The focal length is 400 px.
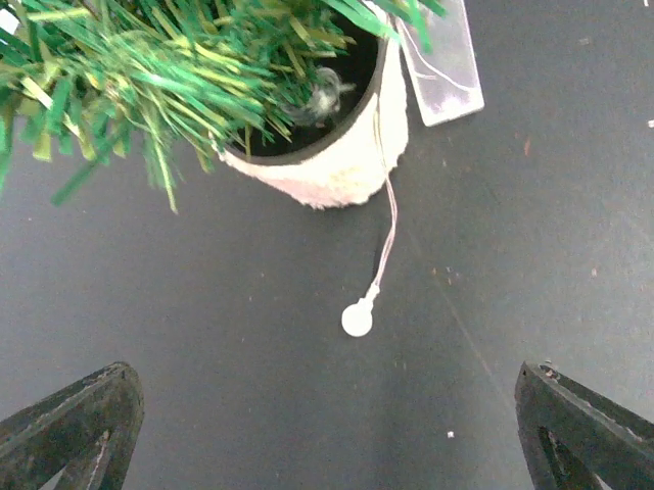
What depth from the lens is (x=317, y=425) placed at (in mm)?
208

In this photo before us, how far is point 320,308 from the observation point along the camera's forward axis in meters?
0.227

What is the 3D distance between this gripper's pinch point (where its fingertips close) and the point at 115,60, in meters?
0.122

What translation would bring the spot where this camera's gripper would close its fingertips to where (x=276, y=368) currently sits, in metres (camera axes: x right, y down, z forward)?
(-0.030, 0.034, 0.130)

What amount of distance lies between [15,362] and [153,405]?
143 mm

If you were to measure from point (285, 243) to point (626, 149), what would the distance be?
0.185m

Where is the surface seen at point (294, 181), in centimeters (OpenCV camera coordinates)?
(-1.7, -3.3, 19.8)

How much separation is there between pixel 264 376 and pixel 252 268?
6.5 centimetres

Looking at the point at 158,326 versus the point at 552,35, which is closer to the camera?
the point at 552,35

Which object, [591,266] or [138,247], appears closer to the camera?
[591,266]

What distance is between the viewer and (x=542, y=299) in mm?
187

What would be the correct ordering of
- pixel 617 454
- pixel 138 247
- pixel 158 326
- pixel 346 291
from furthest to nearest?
pixel 138 247
pixel 158 326
pixel 346 291
pixel 617 454

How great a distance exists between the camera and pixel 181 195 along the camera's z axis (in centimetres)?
29.3

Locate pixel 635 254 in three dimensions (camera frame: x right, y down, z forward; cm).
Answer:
(13.8, 0.3, 17.9)

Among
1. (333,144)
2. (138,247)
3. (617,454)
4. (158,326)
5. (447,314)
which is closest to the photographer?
(617,454)

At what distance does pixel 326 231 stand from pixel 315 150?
0.071 m

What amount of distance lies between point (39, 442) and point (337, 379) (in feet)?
0.529

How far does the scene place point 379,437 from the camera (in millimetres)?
195

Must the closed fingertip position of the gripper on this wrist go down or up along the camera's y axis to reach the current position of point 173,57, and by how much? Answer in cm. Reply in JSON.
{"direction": "up", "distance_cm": 9.6}

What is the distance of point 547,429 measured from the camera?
0.080m

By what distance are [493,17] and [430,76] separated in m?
0.051

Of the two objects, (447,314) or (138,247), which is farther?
(138,247)

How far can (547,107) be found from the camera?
0.700 ft

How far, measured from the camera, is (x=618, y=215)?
0.186 meters

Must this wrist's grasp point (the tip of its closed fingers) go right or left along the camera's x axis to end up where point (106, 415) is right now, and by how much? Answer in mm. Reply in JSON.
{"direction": "left", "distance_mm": 45}

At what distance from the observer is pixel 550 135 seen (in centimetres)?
20.9

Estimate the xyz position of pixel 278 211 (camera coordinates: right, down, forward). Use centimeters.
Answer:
(-3.2, -2.3, 25.7)
